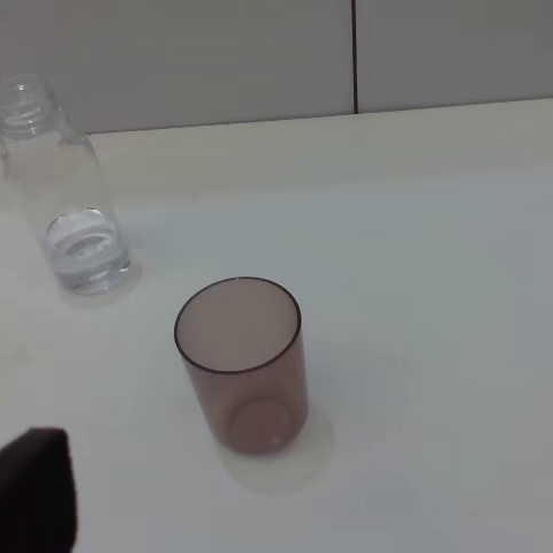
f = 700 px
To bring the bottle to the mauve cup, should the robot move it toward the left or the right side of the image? Right.
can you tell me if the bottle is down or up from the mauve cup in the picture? Up.
